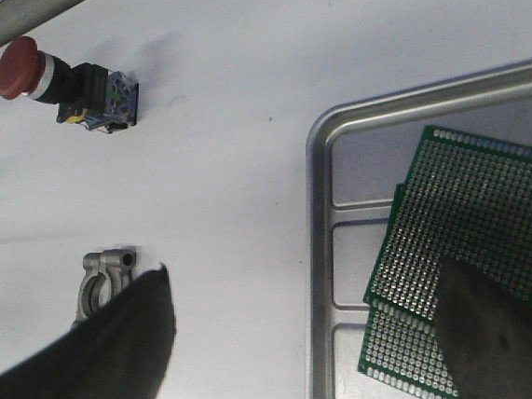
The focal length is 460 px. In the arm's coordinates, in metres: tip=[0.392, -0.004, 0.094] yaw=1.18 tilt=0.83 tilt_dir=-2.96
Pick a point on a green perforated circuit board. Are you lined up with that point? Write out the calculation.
Green perforated circuit board: pixel (483, 201)
Spot straight below the gripper: (417, 305)
Error right in the image: about 0.031 m
Error up in the image: about 0.039 m
Image right, in the arm's axes = (cos(yaw), sin(yaw)) = (cos(1.18), sin(1.18)) = (0.381, 0.925)
Image up, in the arm's axes = (-sin(yaw), cos(yaw)) = (-0.925, 0.381)
Move = error right * image right + error up * image up = 0.031 * (0.381, 0.925) + 0.039 * (-0.925, 0.381) = (-0.024, 0.044) m
Target = tip + move = (0.392, -0.004) + (-0.024, 0.044) = (0.368, 0.040) m
Distance to move = sqrt((-0.024)^2 + 0.044^2) = 0.050 m
Lined up (within 0.02 m)? 0.050 >= 0.02, so no
